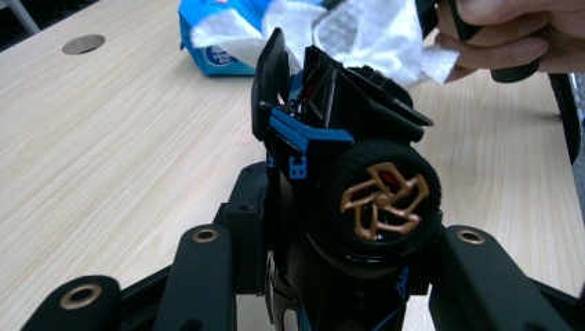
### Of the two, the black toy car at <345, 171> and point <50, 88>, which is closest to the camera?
black toy car at <345, 171>

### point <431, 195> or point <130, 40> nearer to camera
point <431, 195>

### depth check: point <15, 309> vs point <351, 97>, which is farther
point <15, 309>

